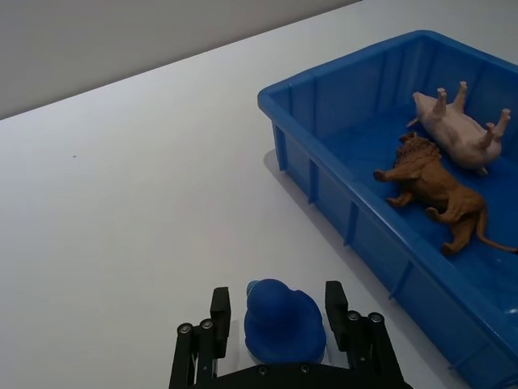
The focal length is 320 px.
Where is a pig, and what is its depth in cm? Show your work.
Pixel: (458, 130)
Edges: (414, 93), (501, 148)
Size in the image = √((501 - 414)² + (148 - 93)²) = 103 px
True size ≈ 8.7 cm
Depth = focal length × true size / size in the image = 320 × 8.7 / 103 = 27.0 cm
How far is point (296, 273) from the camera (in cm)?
22.0
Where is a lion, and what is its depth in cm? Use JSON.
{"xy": [429, 182], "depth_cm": 22.3}
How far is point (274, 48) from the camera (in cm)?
44.5
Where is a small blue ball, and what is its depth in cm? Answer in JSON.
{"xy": [283, 320], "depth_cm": 15.9}
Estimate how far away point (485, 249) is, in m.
0.212
